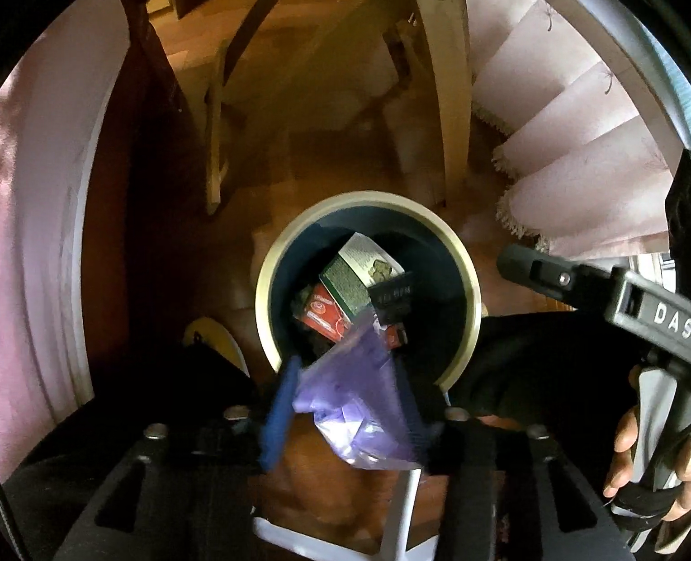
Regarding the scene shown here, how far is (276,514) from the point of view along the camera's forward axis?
16.98 inches

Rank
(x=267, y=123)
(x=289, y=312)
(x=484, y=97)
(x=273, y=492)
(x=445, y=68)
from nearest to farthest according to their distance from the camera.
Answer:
(x=445, y=68) < (x=267, y=123) < (x=289, y=312) < (x=273, y=492) < (x=484, y=97)

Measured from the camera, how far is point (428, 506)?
499mm

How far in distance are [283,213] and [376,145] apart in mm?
265

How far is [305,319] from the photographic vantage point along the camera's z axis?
36.3 cm

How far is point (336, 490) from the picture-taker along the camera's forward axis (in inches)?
18.28

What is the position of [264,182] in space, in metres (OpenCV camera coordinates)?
(-0.162, -0.197, 0.523)

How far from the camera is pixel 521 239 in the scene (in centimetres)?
56.7

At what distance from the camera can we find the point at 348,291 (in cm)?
37.5

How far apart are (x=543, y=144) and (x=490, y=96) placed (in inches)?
7.84

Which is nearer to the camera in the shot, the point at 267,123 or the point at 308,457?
the point at 267,123

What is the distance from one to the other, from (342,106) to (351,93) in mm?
60

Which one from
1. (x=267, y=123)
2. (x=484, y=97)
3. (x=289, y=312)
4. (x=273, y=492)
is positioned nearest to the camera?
(x=267, y=123)

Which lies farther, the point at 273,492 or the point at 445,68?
the point at 273,492

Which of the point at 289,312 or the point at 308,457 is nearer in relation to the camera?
the point at 289,312

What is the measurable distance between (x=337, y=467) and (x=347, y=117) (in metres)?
0.77

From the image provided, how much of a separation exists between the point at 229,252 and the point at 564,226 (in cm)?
64.3

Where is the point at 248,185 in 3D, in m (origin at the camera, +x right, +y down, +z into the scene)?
(-0.194, -0.193, 0.516)

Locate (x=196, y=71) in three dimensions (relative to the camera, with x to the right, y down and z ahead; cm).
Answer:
(-39.5, -56.5, 50.8)

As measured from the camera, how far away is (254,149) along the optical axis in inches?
12.02

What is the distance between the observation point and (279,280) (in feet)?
0.98

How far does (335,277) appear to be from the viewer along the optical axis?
14.86 inches

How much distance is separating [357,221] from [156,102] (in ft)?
1.86
